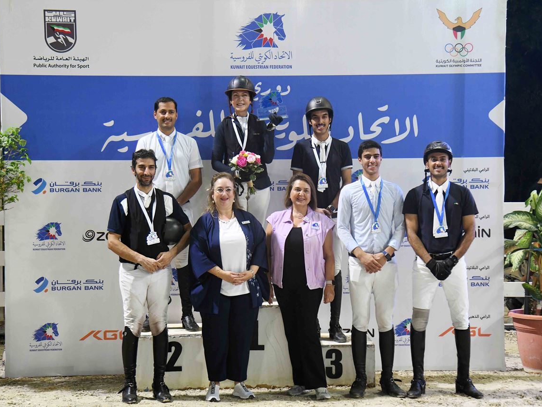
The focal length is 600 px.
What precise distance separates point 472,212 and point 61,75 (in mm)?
3689

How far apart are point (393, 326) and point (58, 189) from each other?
3143mm

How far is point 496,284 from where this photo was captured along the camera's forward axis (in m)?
5.53

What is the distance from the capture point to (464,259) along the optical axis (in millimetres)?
4860

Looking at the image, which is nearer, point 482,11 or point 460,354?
point 460,354

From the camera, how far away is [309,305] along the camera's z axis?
445 centimetres

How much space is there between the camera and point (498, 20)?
546 centimetres

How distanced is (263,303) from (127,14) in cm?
282

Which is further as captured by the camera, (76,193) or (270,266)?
(76,193)

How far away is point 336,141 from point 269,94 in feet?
2.65

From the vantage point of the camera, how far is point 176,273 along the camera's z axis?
5.38 m

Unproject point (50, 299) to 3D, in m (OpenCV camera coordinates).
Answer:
(-1.96, 0.85, 5.40)

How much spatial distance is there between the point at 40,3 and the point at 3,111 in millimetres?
1006

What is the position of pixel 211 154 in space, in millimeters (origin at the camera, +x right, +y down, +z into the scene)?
(-514, -427, 5259)

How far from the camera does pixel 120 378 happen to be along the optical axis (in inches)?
210

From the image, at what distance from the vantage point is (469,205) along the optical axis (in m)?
4.56

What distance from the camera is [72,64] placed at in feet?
17.7

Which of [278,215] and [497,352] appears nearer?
[278,215]

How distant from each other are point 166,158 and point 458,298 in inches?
101

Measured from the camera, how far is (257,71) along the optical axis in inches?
214

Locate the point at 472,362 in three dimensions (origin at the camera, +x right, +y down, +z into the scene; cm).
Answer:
(185, 145, 552)
